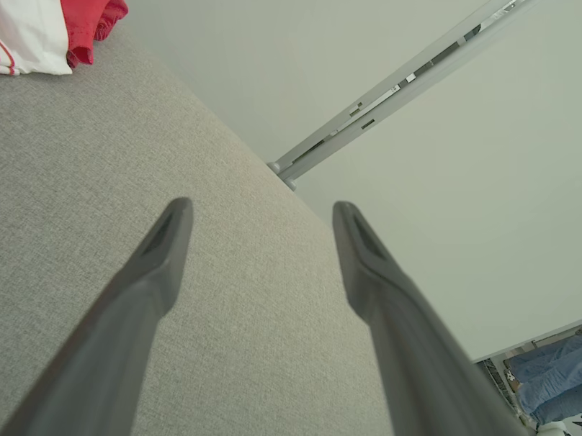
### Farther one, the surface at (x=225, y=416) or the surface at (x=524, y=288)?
The more distant is the surface at (x=524, y=288).

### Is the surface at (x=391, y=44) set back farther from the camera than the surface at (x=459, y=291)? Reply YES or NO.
NO

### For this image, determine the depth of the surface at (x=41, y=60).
About 23.2 cm.

